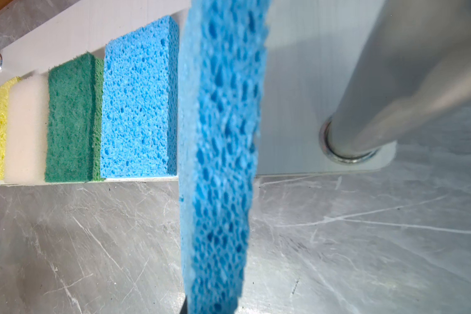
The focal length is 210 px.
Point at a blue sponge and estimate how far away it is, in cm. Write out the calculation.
Position in the image: (139, 111)
Edge pixels: (138, 177), (140, 28)
Apparent span = √((140 − 138)² + (177 − 28)²) = 149 px
Physical span ≈ 12.7 cm
Distance from the camera = focal length × physical span ÷ apparent span = 210 × 12.7 ÷ 149 = 17.9 cm
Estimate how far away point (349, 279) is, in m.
0.17
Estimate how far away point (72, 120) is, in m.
0.22
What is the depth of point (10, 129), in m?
0.25
